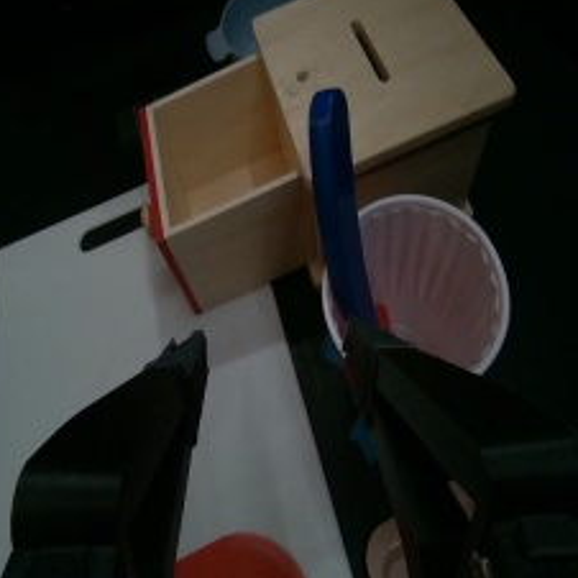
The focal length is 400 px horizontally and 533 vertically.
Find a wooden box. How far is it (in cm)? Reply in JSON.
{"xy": [226, 154], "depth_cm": 38.7}
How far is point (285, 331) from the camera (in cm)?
34.1
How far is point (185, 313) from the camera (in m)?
0.36
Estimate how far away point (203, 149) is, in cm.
37.7
